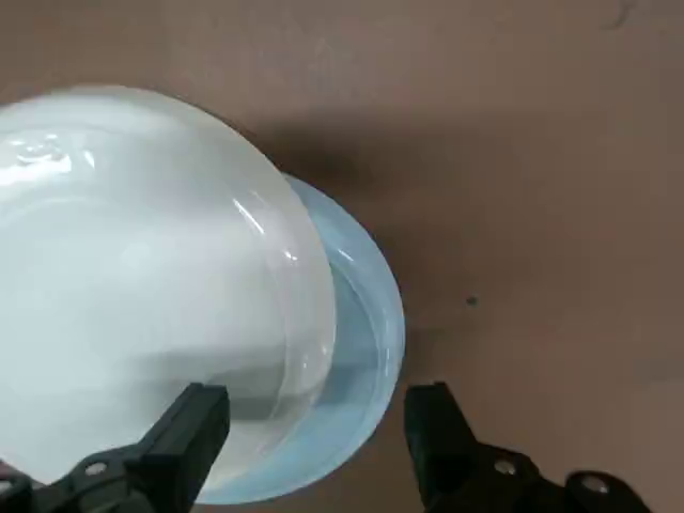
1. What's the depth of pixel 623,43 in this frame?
17.1 cm
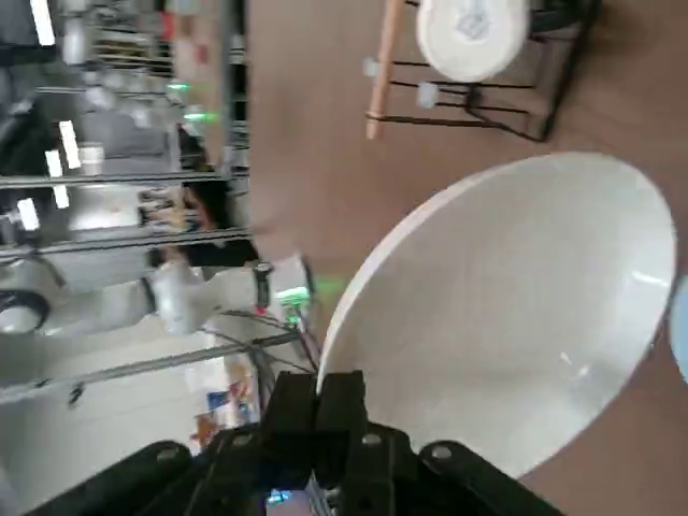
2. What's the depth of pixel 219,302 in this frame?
108.7 cm
